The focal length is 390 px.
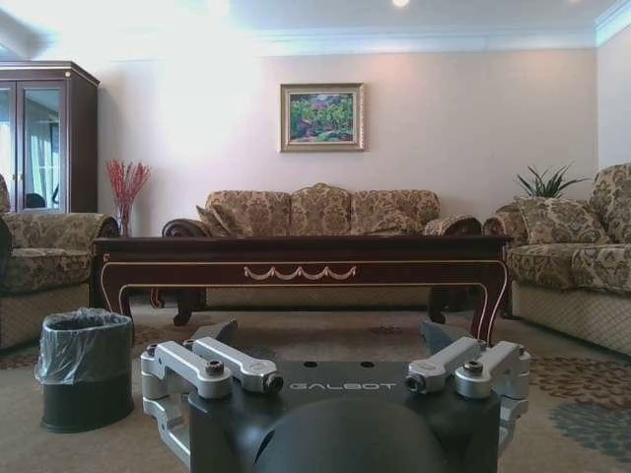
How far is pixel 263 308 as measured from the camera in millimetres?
2794

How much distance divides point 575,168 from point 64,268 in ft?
13.659

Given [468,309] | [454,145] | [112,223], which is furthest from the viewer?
[454,145]

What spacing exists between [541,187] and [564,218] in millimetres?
1391

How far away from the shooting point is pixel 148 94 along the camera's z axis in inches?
147.18

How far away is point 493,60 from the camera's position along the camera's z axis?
143.23 inches

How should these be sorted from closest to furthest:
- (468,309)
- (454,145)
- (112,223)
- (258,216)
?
(112,223) < (468,309) < (258,216) < (454,145)

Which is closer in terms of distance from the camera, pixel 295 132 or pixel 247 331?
pixel 247 331

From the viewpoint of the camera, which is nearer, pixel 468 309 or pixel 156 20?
pixel 468 309

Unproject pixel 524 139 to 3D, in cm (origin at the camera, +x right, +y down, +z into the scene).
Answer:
(202.0, -94.9, 361.7)

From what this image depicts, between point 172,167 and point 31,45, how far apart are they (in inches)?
73.59

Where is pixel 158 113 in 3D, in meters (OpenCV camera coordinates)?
(-1.483, -1.226, 3.733)

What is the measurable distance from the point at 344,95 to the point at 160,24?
6.042 ft

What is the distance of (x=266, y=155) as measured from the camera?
3.698 metres

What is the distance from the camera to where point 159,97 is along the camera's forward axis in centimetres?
373.5

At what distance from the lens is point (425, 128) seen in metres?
3.652

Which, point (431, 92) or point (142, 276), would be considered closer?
point (142, 276)

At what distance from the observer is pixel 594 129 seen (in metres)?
3.595

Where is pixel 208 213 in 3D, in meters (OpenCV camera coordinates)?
(-0.775, -0.199, 2.929)

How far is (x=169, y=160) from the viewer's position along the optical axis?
146.71 inches

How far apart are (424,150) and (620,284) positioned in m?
2.451

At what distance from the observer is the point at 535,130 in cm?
361.4

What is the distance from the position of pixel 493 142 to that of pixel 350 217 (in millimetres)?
1584
